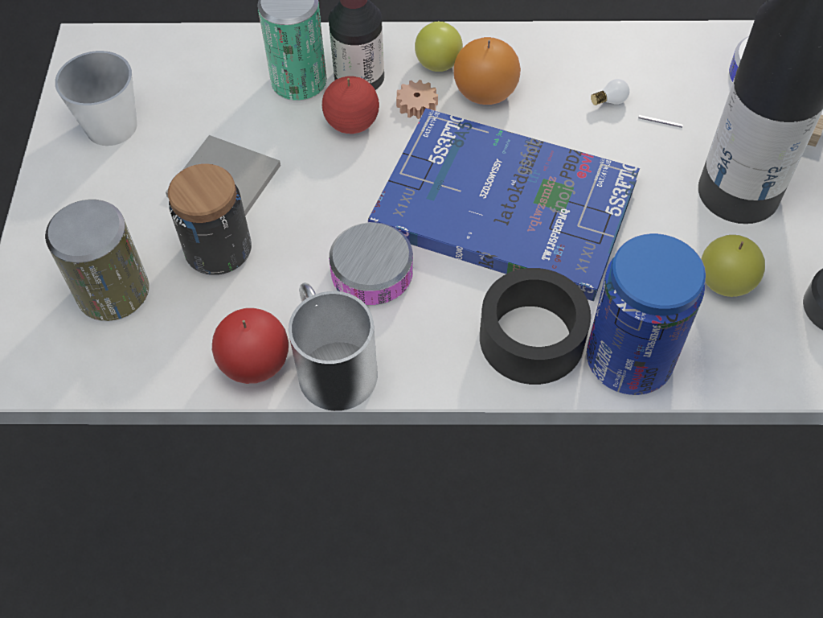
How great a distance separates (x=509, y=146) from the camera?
1124 millimetres

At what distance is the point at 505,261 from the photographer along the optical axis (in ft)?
3.41

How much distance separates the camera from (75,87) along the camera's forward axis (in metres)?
1.14

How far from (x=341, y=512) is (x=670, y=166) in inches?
33.11

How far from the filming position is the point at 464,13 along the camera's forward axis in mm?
2332

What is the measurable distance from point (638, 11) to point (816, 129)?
128.8cm

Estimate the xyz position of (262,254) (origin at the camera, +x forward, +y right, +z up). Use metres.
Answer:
(1.073, -0.156, 0.057)

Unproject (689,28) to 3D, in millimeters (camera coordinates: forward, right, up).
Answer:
(1251, 339, 342)

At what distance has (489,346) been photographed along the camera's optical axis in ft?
3.20

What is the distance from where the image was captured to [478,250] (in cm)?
104.7

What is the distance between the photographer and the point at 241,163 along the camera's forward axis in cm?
113.0

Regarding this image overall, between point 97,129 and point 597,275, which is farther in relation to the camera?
point 97,129

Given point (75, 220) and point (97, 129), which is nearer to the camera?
point (75, 220)

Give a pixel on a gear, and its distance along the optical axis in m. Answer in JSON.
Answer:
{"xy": [416, 98], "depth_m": 1.173}

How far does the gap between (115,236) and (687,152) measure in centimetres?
62.4

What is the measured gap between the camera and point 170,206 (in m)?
1.00

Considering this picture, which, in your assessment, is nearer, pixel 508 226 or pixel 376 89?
pixel 508 226

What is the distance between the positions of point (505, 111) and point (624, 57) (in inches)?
6.69
